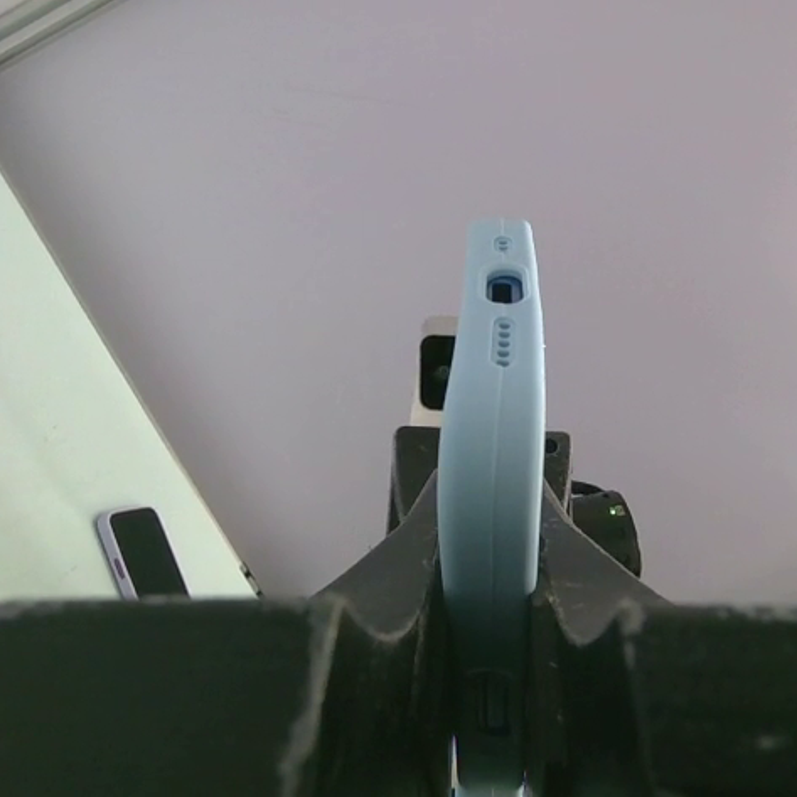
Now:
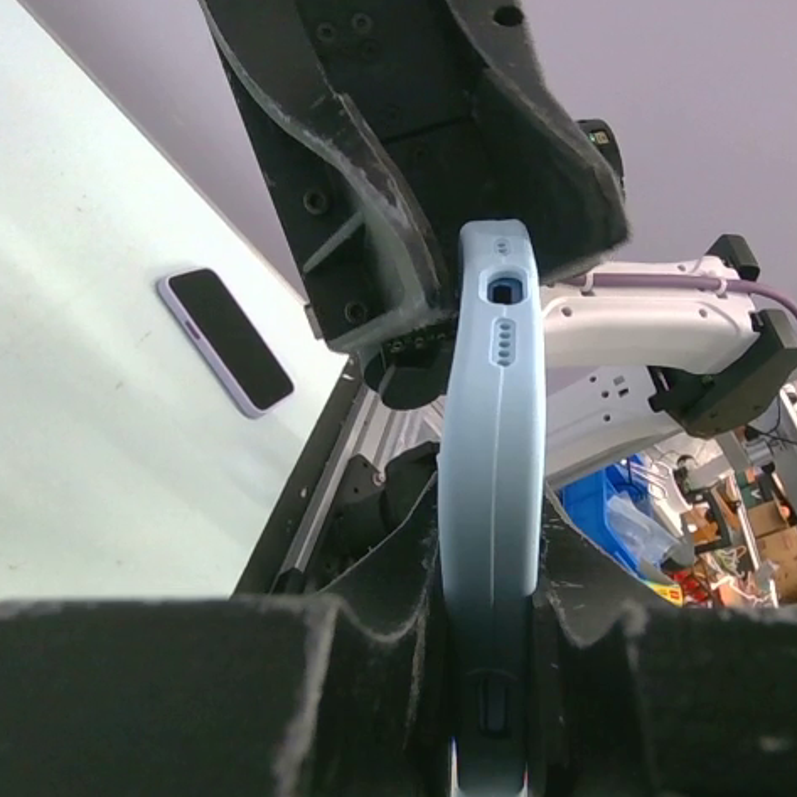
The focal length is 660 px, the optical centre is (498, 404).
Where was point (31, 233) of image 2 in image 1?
out of view
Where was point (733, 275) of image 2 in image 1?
hidden
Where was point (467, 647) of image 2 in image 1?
on the gripper
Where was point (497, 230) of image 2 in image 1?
moved
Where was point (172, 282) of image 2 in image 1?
[113, 518]
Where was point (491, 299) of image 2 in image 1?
moved
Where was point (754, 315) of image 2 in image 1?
hidden
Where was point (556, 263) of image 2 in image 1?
moved
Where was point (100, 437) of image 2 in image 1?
out of view
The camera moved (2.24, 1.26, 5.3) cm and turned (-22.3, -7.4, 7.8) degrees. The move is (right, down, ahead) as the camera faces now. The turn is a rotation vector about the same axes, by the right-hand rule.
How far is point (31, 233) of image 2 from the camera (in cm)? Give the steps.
In image 1: out of view, so can't triangulate
Depth ≈ 50.3 cm
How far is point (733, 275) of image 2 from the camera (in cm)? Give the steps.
In image 1: hidden, so can't triangulate
Depth ≈ 41.5 cm
